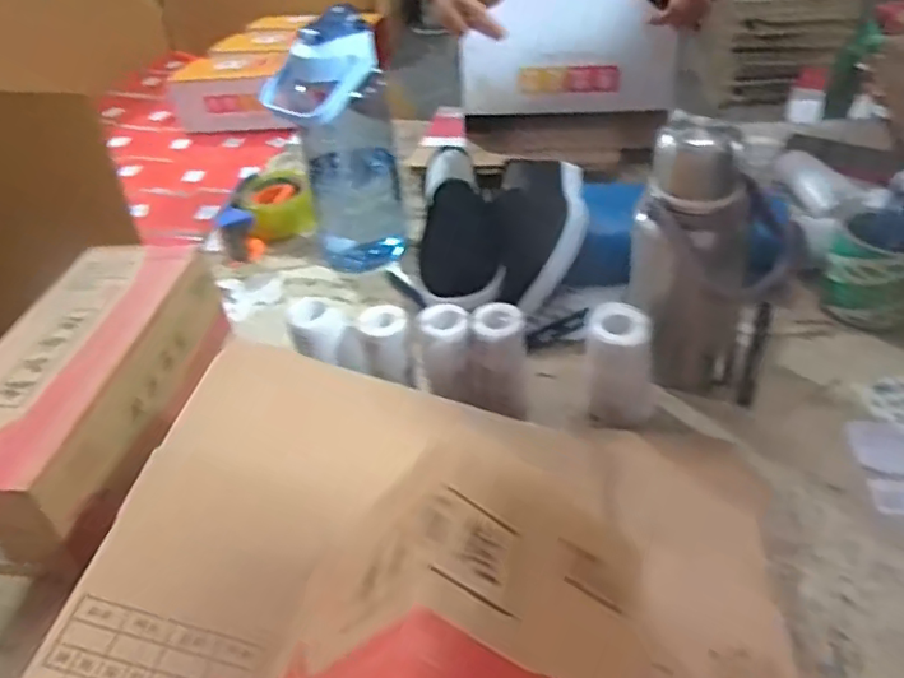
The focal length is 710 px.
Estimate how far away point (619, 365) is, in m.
0.582
